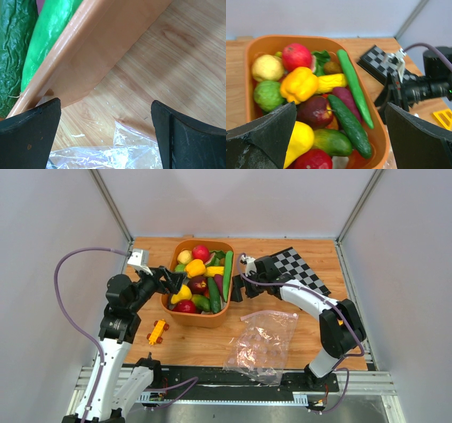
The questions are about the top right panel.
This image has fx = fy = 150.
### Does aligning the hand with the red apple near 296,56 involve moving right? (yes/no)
No.

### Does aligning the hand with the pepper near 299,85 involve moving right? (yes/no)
No.

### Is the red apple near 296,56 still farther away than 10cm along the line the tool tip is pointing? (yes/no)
Yes.

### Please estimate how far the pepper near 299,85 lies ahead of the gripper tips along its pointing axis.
About 11.8cm.

